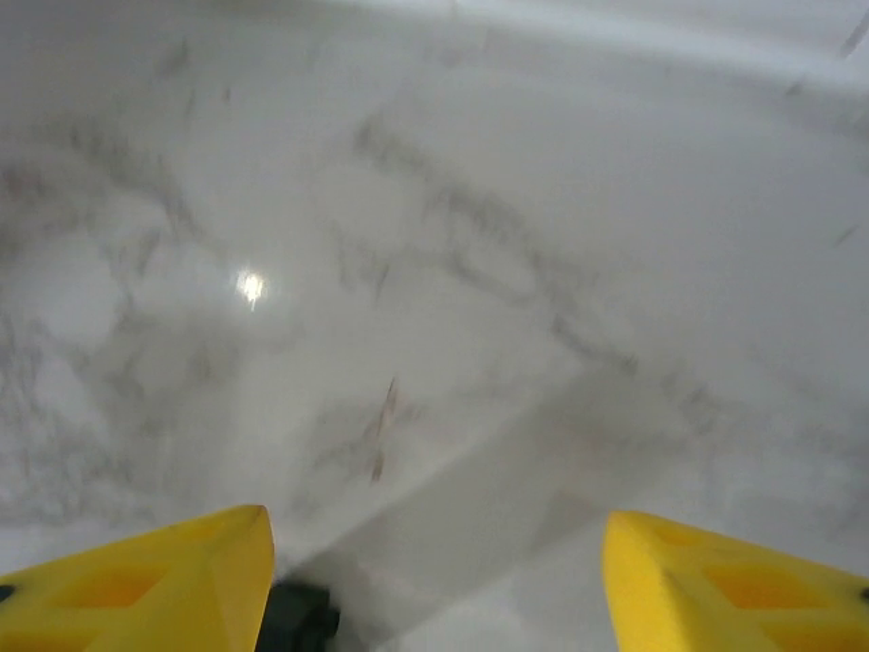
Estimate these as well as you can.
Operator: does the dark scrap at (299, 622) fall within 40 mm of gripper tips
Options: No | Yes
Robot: No
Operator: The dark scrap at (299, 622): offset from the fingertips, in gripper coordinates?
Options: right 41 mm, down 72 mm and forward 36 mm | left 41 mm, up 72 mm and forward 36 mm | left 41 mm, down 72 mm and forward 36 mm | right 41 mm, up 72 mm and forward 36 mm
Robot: left 41 mm, down 72 mm and forward 36 mm
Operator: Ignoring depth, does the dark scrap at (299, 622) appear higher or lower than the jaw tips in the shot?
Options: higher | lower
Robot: lower
